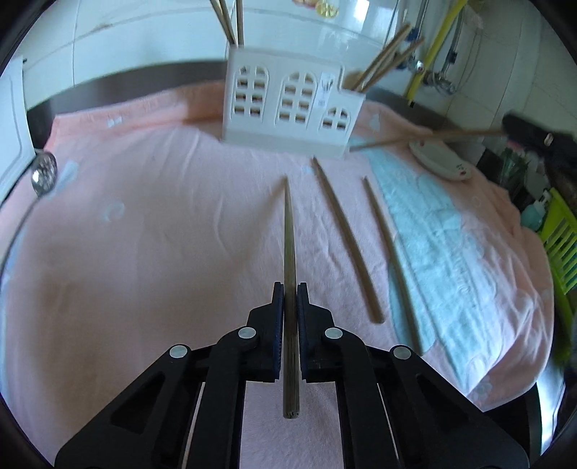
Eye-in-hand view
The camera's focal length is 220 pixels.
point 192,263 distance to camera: 157 mm
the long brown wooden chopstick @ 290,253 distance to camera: 163 mm
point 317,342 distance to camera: 73 mm
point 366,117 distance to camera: 438 mm
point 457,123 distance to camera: 481 mm
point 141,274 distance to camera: 139 mm
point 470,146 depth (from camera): 449 mm
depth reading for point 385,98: 421 mm
